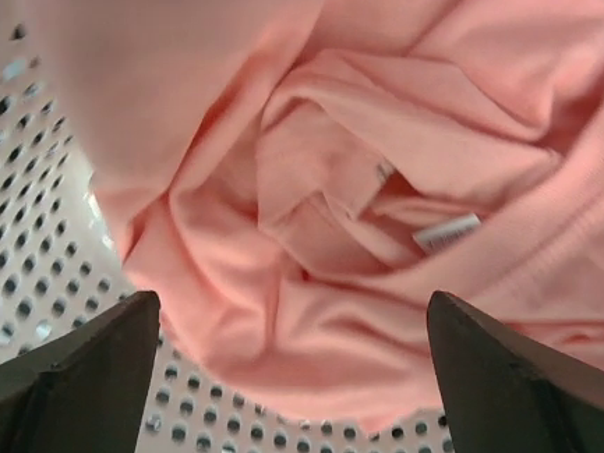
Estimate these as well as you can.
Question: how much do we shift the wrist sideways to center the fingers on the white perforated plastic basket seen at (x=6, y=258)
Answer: 102 millimetres left.

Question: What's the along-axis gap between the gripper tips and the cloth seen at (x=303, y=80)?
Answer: Roughly 65 millimetres.

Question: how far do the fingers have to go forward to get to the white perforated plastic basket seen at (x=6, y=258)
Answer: Roughly 37 millimetres.

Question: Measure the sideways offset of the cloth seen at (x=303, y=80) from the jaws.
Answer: 4 millimetres right.

